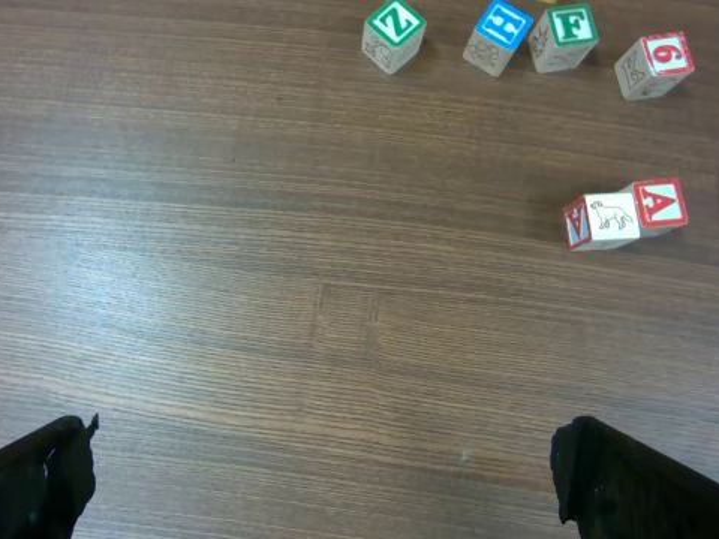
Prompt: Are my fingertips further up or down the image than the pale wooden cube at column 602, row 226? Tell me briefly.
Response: In the image, the fingertips appear further down.

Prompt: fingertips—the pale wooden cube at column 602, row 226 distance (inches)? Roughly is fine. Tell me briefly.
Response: The fingertips are 10 inches from the pale wooden cube at column 602, row 226.

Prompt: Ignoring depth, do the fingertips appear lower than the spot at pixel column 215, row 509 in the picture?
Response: No.

